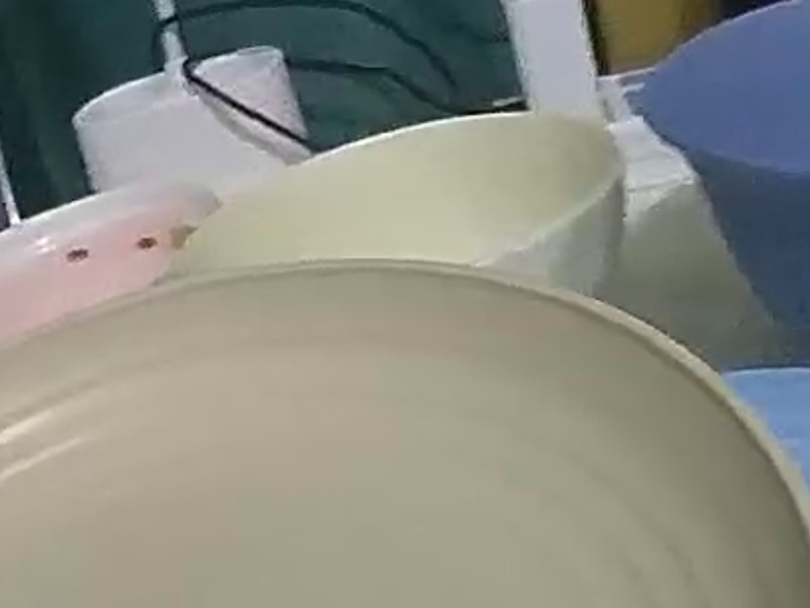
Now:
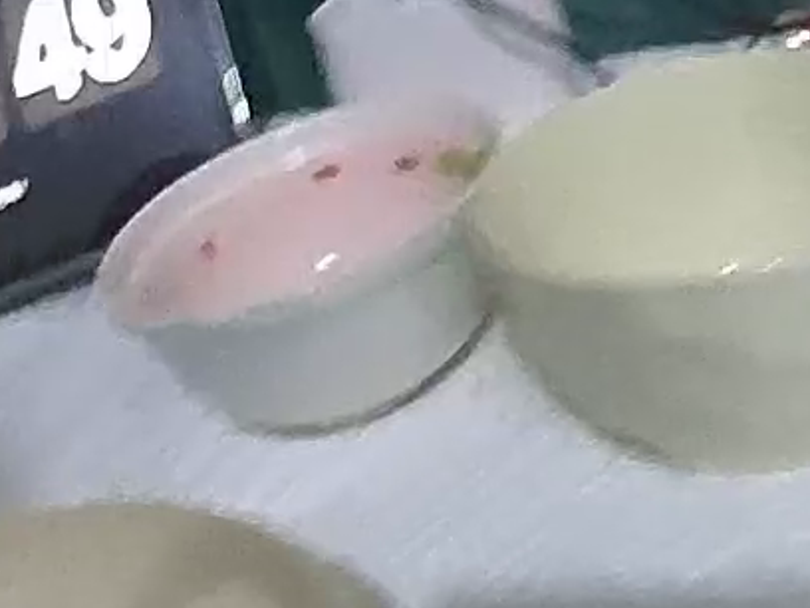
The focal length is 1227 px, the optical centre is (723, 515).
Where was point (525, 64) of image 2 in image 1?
[262, 154]
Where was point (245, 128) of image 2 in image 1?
[14, 221]
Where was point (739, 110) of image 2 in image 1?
[422, 163]
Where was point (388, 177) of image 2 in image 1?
[130, 255]
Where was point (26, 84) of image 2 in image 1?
out of view
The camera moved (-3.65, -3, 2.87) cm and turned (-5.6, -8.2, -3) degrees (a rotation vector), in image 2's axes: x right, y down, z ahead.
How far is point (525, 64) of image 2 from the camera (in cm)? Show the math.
In image 1: (262, 154)
Lens distortion: too large to triangulate
Depth ≈ 41.4 cm
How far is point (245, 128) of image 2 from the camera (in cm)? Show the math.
In image 1: (14, 221)
Lens distortion: too large to triangulate
Depth ≈ 42.2 cm
